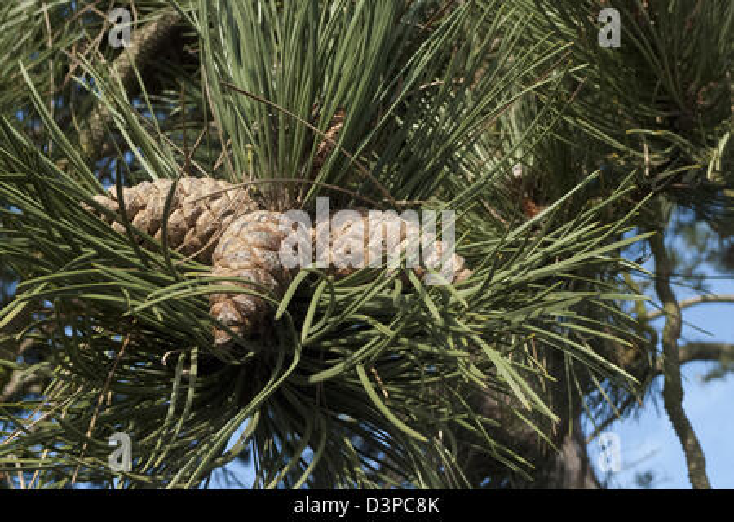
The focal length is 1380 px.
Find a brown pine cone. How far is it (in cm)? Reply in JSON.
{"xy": [185, 211], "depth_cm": 85.4}
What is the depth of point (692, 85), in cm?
111.9
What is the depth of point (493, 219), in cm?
118.8
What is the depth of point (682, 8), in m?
1.077
